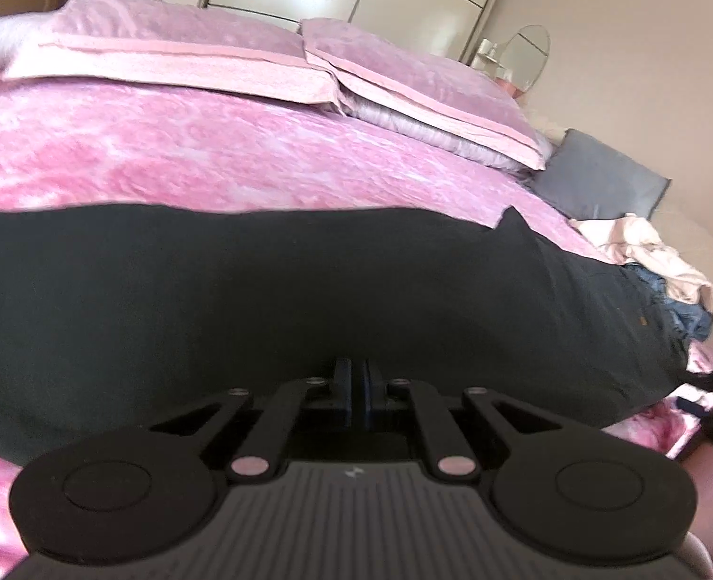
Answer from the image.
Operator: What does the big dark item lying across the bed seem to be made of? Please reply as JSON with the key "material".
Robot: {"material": "fabric"}
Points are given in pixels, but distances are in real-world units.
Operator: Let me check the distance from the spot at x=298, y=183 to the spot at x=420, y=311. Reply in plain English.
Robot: As the crow flies, the spot at x=298, y=183 to the spot at x=420, y=311 is 0.235 metres.
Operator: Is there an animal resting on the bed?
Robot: No, there is no animal on the bed.
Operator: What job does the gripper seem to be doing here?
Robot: It seems to be handling or folding a dark piece of cloth laid out on a bed.
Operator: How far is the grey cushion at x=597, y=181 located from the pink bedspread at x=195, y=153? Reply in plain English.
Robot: A string stretched from the grey cushion at x=597, y=181 to the pink bedspread at x=195, y=153 would measure 0.992 metres.
